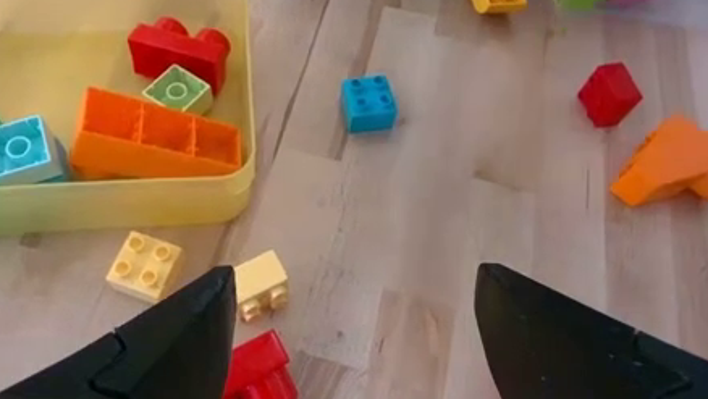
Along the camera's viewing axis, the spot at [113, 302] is 29.1 cm out.
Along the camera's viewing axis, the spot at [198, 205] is 29.5 cm out.
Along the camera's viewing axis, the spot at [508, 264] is 33.5 cm out.
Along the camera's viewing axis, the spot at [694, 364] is 6.9 cm out.
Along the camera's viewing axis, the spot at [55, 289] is 29.0 cm out.
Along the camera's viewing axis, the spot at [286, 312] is 30.2 cm out.
